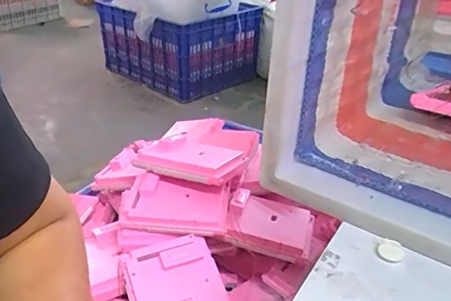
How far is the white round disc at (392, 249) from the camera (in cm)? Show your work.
Endpoints: (375, 250), (404, 251)
Real size ≈ 2.7 cm
Apparent size = √((404 − 375)² + (251 − 250)²) = 29 px
Focal length ≈ 460 px
Distance = focal length × real size / apparent size = 460 × 2.7 / 29 = 42.8 cm
